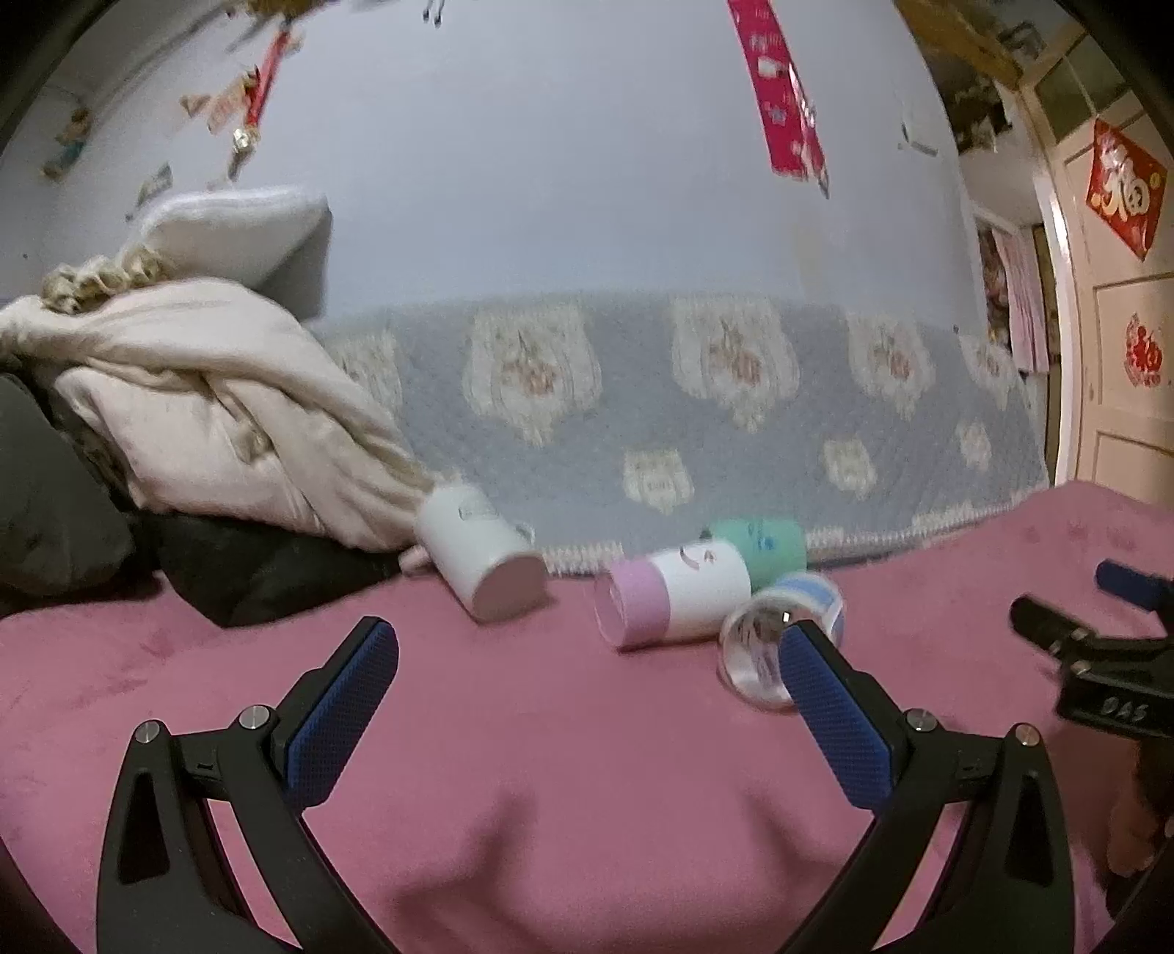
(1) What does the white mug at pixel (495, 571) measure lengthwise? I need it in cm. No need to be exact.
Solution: 13
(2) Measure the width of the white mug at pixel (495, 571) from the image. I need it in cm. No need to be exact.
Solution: 7
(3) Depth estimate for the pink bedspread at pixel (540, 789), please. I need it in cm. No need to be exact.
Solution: 18
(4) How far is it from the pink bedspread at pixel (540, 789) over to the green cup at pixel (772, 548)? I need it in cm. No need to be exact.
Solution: 29
